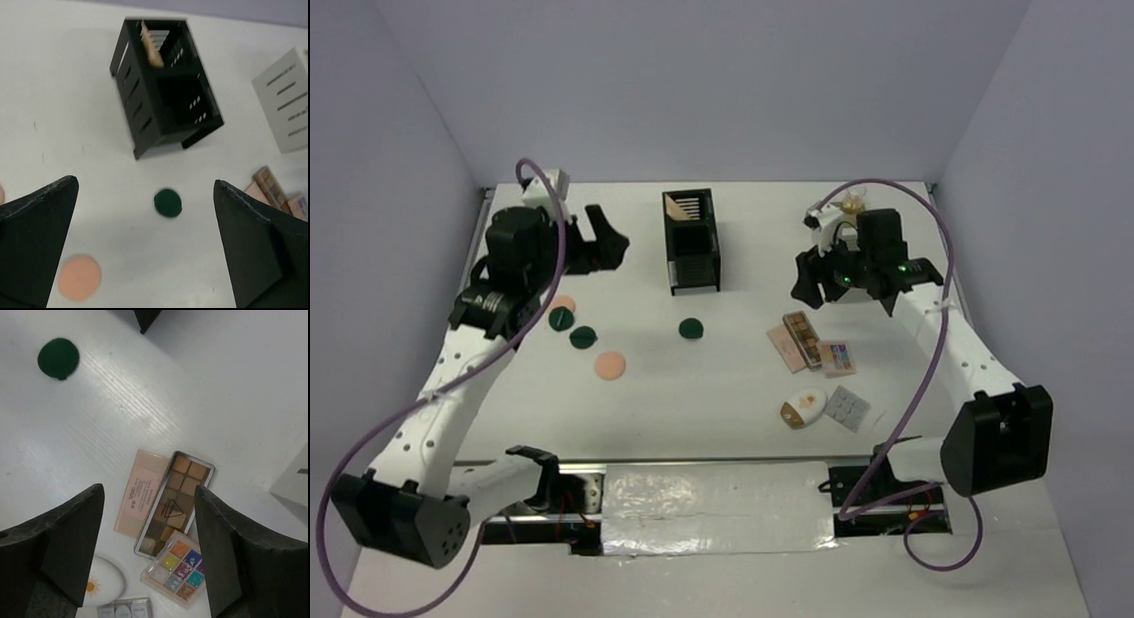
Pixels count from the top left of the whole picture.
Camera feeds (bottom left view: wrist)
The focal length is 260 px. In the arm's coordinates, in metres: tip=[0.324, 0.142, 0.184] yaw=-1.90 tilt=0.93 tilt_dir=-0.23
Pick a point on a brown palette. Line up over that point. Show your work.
Brown palette: at (175, 503)
Where the gripper would land: (170, 481)
Offset right in the image ≈ 0.005 m
Offset up in the image ≈ -0.025 m
Image right, in the arm's axes = (cos(yaw), sin(yaw)) = (cos(-1.90), sin(-1.90)) = (-0.323, -0.946)
Image up, in the arm's axes = (-sin(yaw), cos(yaw)) = (0.946, -0.323)
Move = offset right × image right + offset up × image up = 0.005 × (-0.323, -0.946) + (-0.025) × (0.946, -0.323) = (-0.025, 0.003) m
Goal = tip + move = (0.324, 0.142) + (-0.025, 0.003) = (0.299, 0.145) m
Length of the move = √((-0.025)² + 0.003²) = 0.025 m
Lined up before moving (within 0.02 m)? 0.025 ≥ 0.02, so no
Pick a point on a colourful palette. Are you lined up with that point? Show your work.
Colourful palette: at (178, 565)
Where the gripper would land: (170, 481)
Offset right in the image ≈ 0.010 m
Offset up in the image ≈ -0.096 m
Image right, in the arm's axes = (cos(yaw), sin(yaw)) = (cos(-1.90), sin(-1.90)) = (-0.323, -0.946)
Image up, in the arm's axes = (-sin(yaw), cos(yaw)) = (0.946, -0.323)
Move = offset right × image right + offset up × image up = 0.010 × (-0.323, -0.946) + (-0.096) × (0.946, -0.323) = (-0.094, 0.022) m
Goal = tip + move = (0.324, 0.142) + (-0.094, 0.022) = (0.230, 0.164) m
Length of the move = √((-0.094)² + 0.022²) = 0.097 m
Lined up (within 0.02 m)? 0.097 ≥ 0.02, so no
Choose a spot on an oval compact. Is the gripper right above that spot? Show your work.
Oval compact: at (103, 581)
Where the gripper would land: (170, 481)
Offset right in the image ≈ -0.080 m
Offset up in the image ≈ -0.119 m
Image right, in the arm's axes = (cos(yaw), sin(yaw)) = (cos(-1.90), sin(-1.90)) = (-0.323, -0.946)
Image up, in the arm's axes = (-sin(yaw), cos(yaw)) = (0.946, -0.323)
Move = offset right × image right + offset up × image up = -0.080 × (-0.323, -0.946) + (-0.119) × (0.946, -0.323) = (-0.087, 0.114) m
Goal = tip + move = (0.324, 0.142) + (-0.087, 0.114) = (0.237, 0.256) m
Length of the move = √((-0.087)² + 0.114²) = 0.143 m
Lined up (within 0.02 m)? 0.143 ≥ 0.02, so no
